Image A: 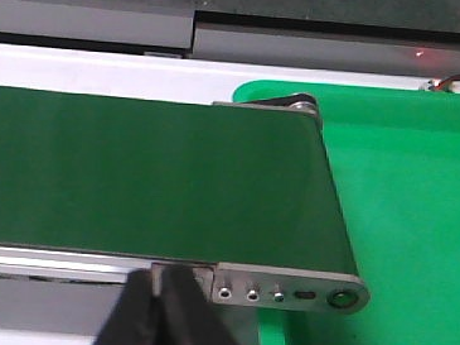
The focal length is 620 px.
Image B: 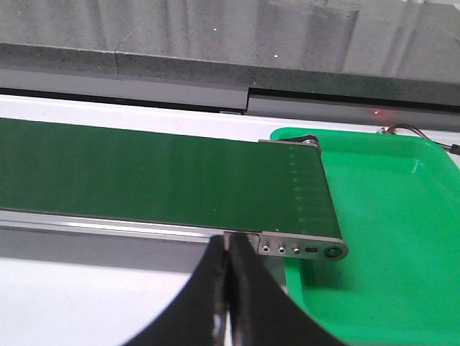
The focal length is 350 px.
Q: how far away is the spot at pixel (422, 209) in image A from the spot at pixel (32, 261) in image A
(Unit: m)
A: Taking depth into account, the spot at pixel (32, 261) in image A and the spot at pixel (422, 209) in image A are 0.306 metres apart.
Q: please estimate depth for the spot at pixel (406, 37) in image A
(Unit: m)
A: Seen from the camera, the spot at pixel (406, 37) in image A lies at a depth of 0.640 metres.
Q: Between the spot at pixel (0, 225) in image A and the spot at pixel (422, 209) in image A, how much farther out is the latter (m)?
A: The spot at pixel (422, 209) in image A is farther from the camera than the spot at pixel (0, 225) in image A by 0.173 metres.
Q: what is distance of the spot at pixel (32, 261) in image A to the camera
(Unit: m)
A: The z-distance from the camera to the spot at pixel (32, 261) in image A is 0.320 metres.
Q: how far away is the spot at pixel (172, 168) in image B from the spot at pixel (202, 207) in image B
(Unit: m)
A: Straight-line distance, the spot at pixel (202, 207) in image B to the spot at pixel (172, 168) in image B: 0.067 metres.
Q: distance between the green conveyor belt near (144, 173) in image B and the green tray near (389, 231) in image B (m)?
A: Between the green conveyor belt near (144, 173) in image B and the green tray near (389, 231) in image B, the distance is 0.298 metres.
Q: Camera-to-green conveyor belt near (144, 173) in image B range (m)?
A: The green conveyor belt near (144, 173) in image B lies at roughly 0.378 metres from the camera.
